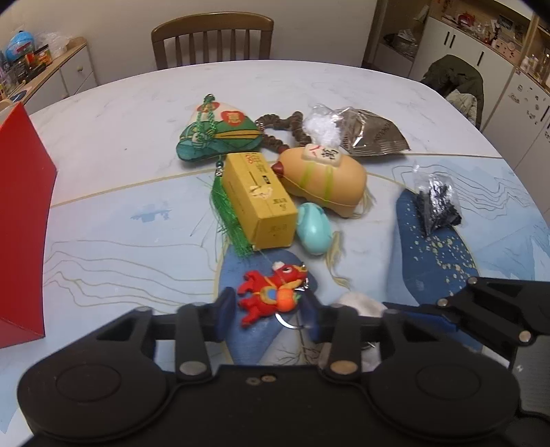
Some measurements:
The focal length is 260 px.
Input: Is the width of the yellow block @ (266, 211) above 7 centimeters?
(A) Yes
(B) No
Output: B
Input: how far away is the red dragon toy @ (274, 294) from the camera in this shot
(A) 3.4 centimeters
(B) 15.8 centimeters
(C) 9.5 centimeters
(D) 5.7 centimeters
Output: B
Input: The tan oval toy @ (316, 173) and the green pouch @ (218, 129): which is further from the camera?
(A) the green pouch
(B) the tan oval toy
Output: A
